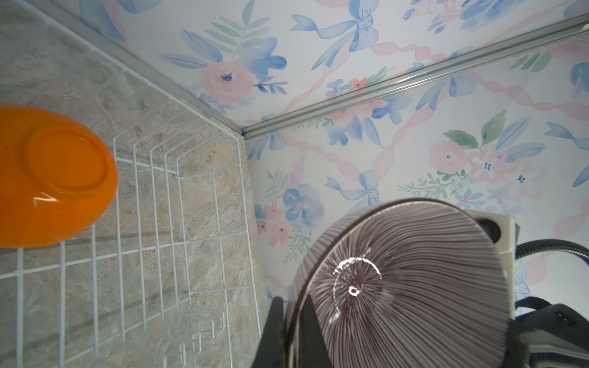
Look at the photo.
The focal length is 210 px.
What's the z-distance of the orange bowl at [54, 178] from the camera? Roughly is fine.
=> Roughly 16 cm
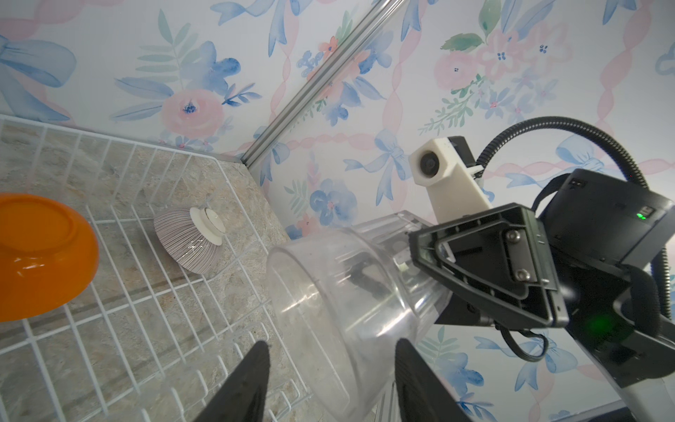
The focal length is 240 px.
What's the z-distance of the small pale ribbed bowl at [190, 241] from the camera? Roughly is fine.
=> Roughly 34 cm
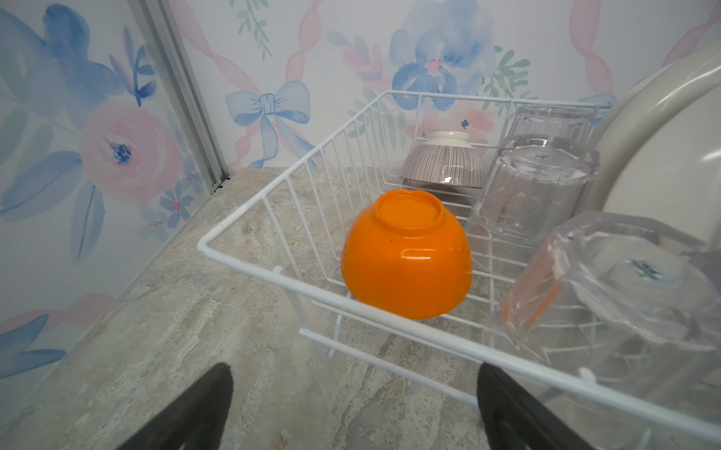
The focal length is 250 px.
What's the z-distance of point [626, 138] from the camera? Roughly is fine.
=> Roughly 18 cm
